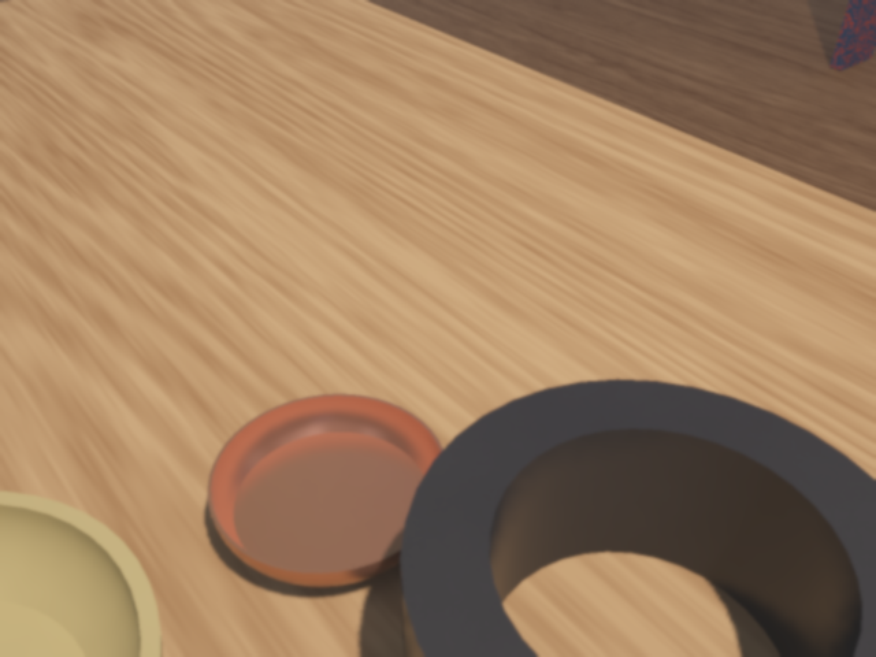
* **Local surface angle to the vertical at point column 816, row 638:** 0°
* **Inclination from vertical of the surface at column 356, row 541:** 90°
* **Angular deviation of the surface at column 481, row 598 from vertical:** 90°
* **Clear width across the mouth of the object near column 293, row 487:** 66 mm
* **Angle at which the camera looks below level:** 37°
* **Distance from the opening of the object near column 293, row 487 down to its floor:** 11 mm
